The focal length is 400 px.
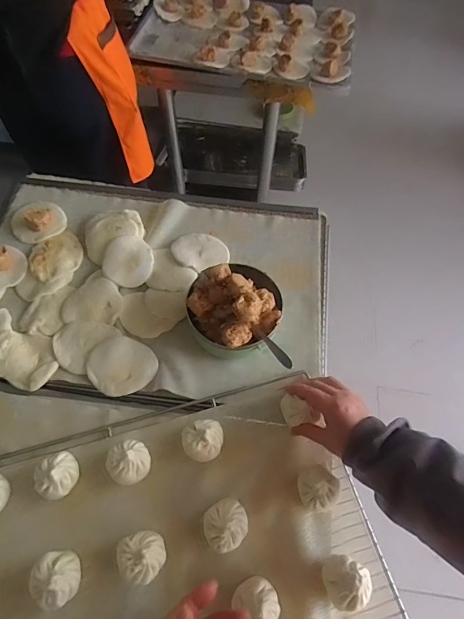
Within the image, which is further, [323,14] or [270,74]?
[323,14]

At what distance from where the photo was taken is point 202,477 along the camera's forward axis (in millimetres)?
513

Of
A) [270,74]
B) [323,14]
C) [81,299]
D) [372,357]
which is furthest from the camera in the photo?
[372,357]

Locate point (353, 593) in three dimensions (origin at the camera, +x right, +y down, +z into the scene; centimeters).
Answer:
(13.2, 31.0, 43.6)

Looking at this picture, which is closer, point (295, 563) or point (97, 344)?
point (295, 563)

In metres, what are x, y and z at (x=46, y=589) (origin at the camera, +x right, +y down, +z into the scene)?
(-0.200, 0.302, 0.430)

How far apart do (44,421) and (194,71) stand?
0.95 m

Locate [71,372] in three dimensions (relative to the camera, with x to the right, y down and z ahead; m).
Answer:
(-0.240, 0.094, 0.597)

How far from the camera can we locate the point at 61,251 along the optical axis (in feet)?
2.27

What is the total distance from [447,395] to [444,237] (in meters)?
0.67

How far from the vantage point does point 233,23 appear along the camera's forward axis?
1.15m

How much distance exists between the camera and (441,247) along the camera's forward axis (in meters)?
1.70

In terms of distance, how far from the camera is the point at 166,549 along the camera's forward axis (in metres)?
0.48

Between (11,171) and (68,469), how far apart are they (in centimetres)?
187.8

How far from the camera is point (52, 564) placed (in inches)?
17.65

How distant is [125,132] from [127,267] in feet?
1.71

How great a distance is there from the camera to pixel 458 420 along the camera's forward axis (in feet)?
4.98

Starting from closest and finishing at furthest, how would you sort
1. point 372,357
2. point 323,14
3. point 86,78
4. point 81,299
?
point 81,299 < point 86,78 < point 323,14 < point 372,357

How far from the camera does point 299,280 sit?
2.284 feet

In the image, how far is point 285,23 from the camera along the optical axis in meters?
1.18

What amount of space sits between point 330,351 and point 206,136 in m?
1.10

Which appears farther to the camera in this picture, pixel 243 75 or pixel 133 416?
pixel 243 75

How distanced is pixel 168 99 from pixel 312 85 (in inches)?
17.35
